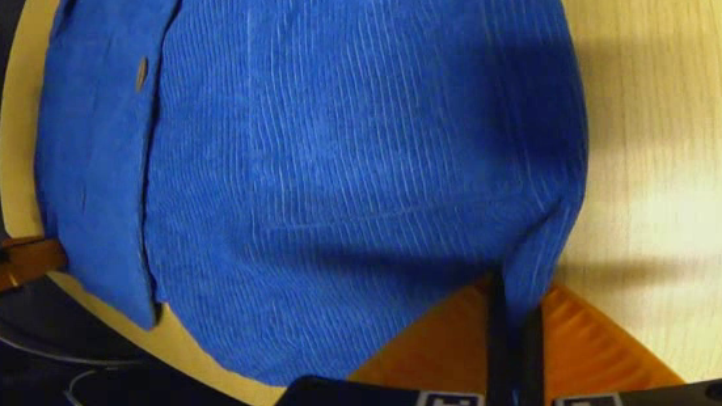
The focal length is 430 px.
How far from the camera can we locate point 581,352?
0.305 ft

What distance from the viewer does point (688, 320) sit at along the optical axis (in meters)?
0.110

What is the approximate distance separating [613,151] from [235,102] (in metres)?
0.151

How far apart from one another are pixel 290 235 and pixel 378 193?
0.138ft

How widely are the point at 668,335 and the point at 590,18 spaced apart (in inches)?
5.29

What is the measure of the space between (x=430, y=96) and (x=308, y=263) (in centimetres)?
8.3

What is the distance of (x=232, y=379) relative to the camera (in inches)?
8.35

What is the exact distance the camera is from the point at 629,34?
10.9 centimetres

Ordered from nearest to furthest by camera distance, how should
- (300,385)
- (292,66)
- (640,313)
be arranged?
(300,385)
(640,313)
(292,66)

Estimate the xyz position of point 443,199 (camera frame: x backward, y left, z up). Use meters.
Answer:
(-0.132, -0.026, 0.001)

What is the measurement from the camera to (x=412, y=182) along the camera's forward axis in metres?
0.136

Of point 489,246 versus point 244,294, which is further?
point 244,294

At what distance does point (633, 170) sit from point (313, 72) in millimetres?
122

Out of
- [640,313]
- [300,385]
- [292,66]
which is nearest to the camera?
[300,385]

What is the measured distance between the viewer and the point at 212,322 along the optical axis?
0.633ft

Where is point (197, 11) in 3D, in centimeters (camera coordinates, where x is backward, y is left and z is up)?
(-18.3, 9.2, 9.9)

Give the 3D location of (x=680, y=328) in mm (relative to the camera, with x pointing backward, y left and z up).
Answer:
(-111, -104, -58)

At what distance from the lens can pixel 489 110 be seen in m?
0.124

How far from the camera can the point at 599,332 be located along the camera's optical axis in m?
0.099

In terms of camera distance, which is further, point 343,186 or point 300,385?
point 343,186

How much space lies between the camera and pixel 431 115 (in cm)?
13.2

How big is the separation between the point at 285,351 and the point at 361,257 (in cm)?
6.9

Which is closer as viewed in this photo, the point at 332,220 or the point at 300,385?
the point at 300,385
